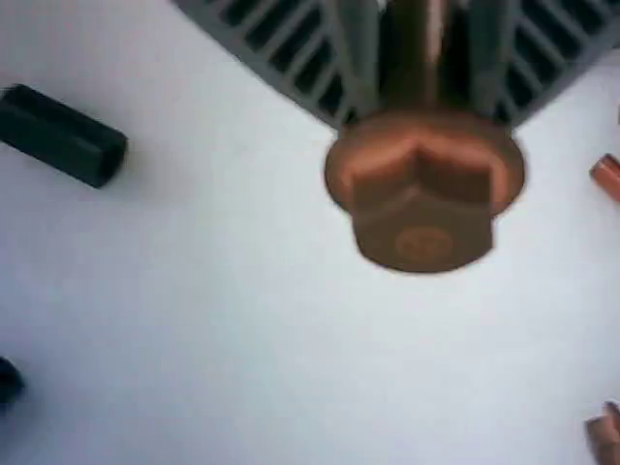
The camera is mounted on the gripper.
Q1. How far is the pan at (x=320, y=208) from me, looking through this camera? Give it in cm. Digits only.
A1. no pan in view

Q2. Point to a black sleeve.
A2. (x=63, y=135)

